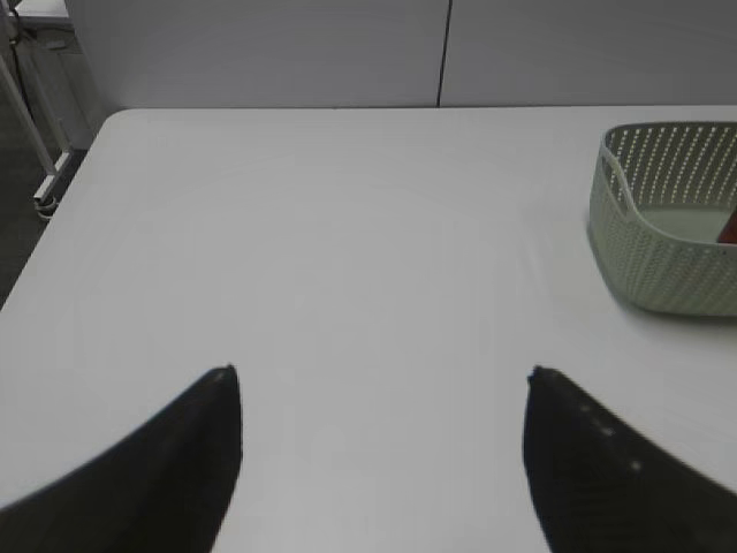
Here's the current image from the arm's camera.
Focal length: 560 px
the surface at x=662, y=362 camera distance - 44.2 centimetres.
the surface at x=120, y=436 camera distance - 38.2 centimetres.
the surface at x=706, y=364 camera distance - 44.2 centimetres.
the surface at x=295, y=196 camera distance - 57.1 centimetres.
the surface at x=618, y=513 camera distance - 7.8 centimetres.
the surface at x=335, y=356 camera distance - 43.4 centimetres.
